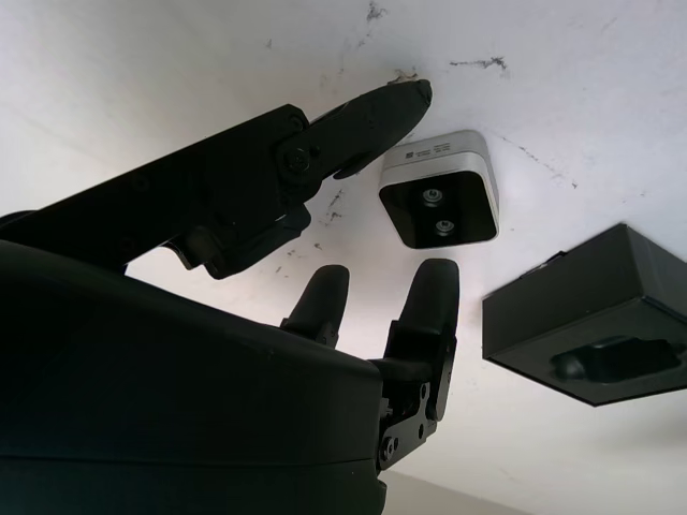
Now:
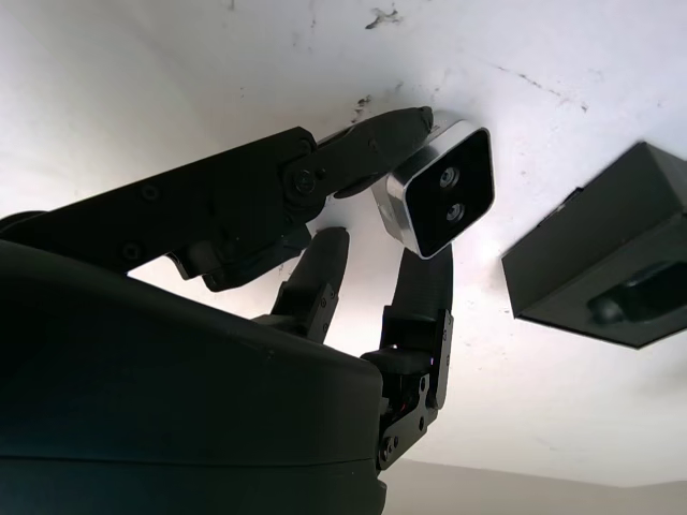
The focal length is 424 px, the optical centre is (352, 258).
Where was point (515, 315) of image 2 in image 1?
[484, 357]
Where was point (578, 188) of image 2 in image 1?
[561, 252]
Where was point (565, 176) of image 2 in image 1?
[550, 239]
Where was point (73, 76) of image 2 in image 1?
[119, 75]
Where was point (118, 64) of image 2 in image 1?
[161, 72]
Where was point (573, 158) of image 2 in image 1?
[560, 225]
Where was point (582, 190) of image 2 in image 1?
[564, 254]
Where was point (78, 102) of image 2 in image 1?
[119, 97]
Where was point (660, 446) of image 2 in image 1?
[615, 497]
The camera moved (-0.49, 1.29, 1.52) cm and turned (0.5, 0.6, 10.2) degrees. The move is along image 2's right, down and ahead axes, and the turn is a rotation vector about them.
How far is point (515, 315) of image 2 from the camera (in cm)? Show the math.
Same point in image 1: (484, 357)
Lens distortion: small
Without the rotation = (484, 357) rotated by (-0.5, -0.6, -10.2) degrees = (495, 336)
Disparity in y = 336 - 315 = 21 px
Pixels from centre = 336 - 258 = 78 px
Depth = (focal length × move down - pixels from centre × move ahead) / disparity = (424 × 1.29 - 78 × 1.52) / 21 = (546.96 - 118.56) / 21 = 428.4 / 21 = 20.4 cm
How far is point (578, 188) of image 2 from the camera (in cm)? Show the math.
Same point in image 1: (561, 252)
Lens distortion: small
Without the rotation = (561, 252) rotated by (-0.5, -0.6, -10.2) degrees = (551, 219)
Disparity in y = 219 - 188 = 31 px
Pixels from centre = 219 - 258 = -39 px
Depth = (focal length × move down - pixels from centre × move ahead) / disparity = (424 × 1.29 - (-39) × 1.52) / 31 = (546.96 - (-59.28)) / 31 = 606.24 / 31 = 19.6 cm
